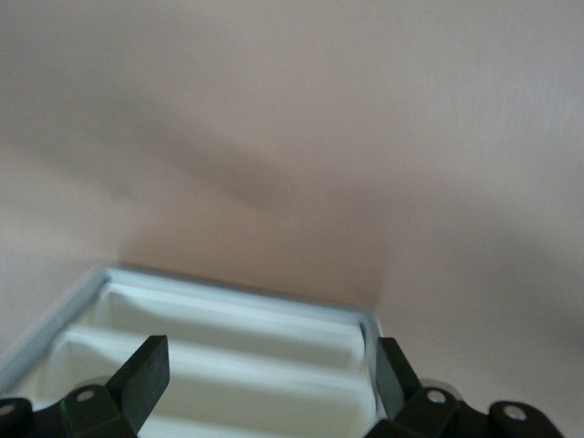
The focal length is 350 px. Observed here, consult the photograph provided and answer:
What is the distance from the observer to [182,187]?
0.32 metres

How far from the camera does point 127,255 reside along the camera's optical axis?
0.35 m

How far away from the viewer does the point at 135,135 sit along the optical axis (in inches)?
11.71

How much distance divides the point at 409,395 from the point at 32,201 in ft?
1.20

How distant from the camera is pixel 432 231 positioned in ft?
1.05

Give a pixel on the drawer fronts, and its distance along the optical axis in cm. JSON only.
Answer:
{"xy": [229, 360], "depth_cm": 28.9}

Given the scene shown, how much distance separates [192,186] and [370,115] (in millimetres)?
163

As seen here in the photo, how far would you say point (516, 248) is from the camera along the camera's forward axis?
32.2cm

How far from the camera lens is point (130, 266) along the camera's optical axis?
35.5 cm

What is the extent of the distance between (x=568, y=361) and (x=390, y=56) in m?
0.37

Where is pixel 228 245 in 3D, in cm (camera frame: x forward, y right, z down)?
(33.8, -6.3, 2.1)

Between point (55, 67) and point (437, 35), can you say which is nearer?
point (437, 35)

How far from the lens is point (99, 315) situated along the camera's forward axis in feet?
1.05

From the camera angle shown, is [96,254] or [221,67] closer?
[221,67]

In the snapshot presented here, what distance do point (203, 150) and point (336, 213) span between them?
0.13 metres

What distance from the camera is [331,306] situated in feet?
1.18

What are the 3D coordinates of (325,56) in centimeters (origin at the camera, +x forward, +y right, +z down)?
(26.3, 2.3, -12.5)

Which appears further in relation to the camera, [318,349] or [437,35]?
[318,349]
